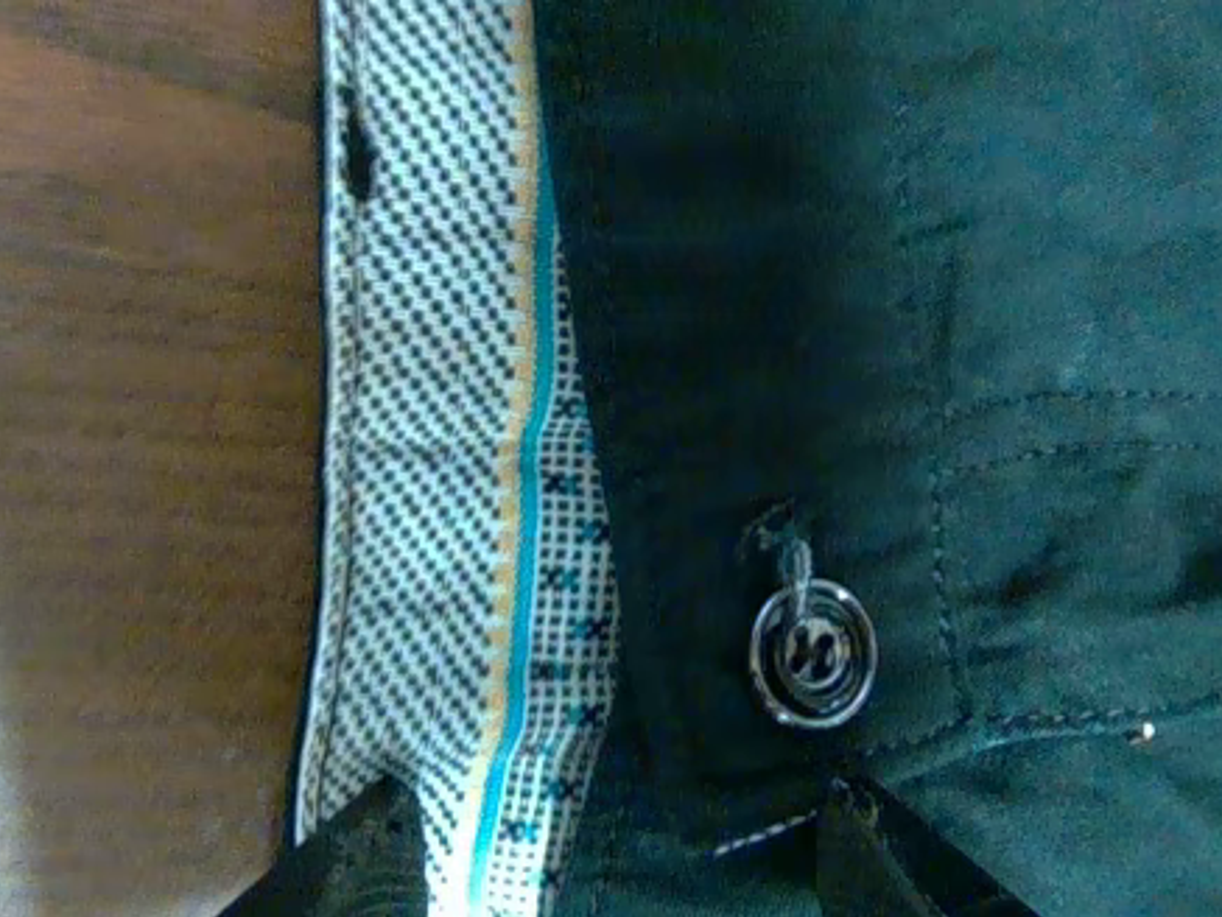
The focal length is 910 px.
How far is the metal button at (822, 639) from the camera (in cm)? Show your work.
Actual size ≈ 1.7 cm
Edges: (777, 720), (849, 591)
Size in the image = √((849 − 777)² + (720 − 591)²) = 148 px
Distance from the camera = focal length × actual size ÷ size in the image = 910 × 1.7 ÷ 148 = 10.5 cm
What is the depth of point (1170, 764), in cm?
12.8
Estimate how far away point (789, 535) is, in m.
0.105
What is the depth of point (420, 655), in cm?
9.4
